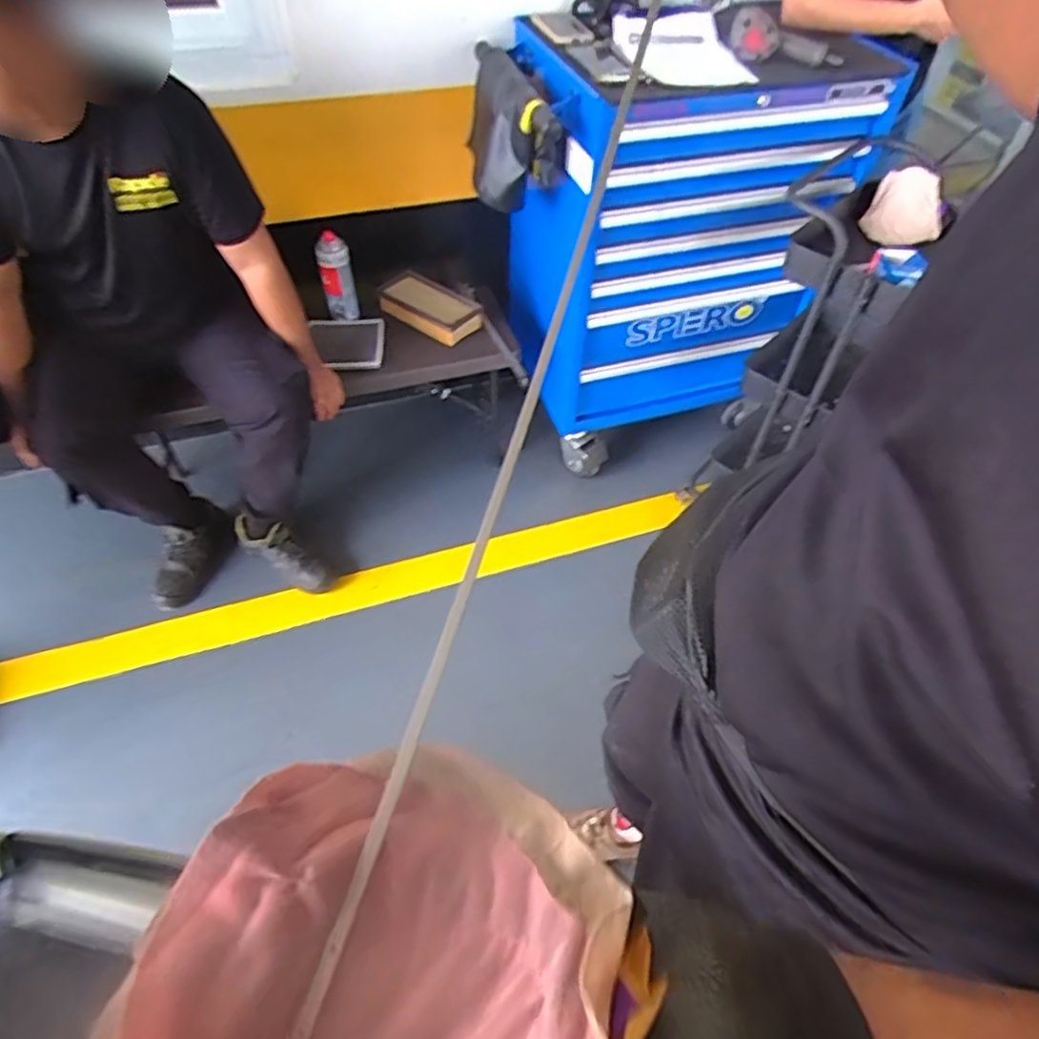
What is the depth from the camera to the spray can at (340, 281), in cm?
155.8
